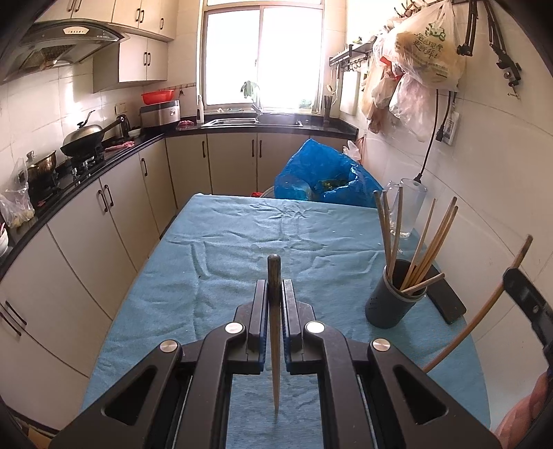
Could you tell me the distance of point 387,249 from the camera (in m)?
0.268

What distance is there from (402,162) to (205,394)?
999 millimetres

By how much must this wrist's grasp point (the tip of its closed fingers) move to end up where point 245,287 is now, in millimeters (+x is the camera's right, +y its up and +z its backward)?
(-52, -67, -244)

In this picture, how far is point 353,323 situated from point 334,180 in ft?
2.252

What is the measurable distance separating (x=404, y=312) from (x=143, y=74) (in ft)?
6.794

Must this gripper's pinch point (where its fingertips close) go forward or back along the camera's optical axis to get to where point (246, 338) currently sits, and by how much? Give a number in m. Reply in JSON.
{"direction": "back", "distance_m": 0.055}

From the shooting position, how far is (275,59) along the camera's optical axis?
148.7 centimetres

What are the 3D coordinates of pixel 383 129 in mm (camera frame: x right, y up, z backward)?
(576, 537, -923)

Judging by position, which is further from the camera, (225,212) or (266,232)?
(225,212)

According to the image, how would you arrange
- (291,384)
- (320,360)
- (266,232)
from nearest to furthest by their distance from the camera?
(320,360), (291,384), (266,232)

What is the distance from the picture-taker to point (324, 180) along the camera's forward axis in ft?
2.886

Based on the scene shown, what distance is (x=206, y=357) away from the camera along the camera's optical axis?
61mm

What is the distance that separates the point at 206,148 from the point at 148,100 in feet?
2.698

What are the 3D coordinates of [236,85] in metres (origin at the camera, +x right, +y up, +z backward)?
(-0.367, 1.399, -1.663)

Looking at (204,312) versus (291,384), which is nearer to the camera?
(291,384)

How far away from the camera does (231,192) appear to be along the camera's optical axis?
1649 mm

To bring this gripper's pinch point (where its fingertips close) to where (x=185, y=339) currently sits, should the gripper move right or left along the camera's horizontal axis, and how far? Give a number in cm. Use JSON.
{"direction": "left", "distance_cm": 13.8}

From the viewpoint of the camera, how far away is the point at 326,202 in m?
0.688

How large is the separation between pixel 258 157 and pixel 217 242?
1143mm

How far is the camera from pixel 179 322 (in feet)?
0.982

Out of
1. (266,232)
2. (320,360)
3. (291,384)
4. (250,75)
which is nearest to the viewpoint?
(320,360)

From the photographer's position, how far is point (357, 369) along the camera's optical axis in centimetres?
6.3

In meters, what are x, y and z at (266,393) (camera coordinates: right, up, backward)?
(-0.011, -0.217, -0.224)

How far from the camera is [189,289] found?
1.173ft

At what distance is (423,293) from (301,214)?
386 mm

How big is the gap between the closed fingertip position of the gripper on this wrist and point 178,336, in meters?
0.248

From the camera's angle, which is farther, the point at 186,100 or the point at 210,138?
the point at 186,100
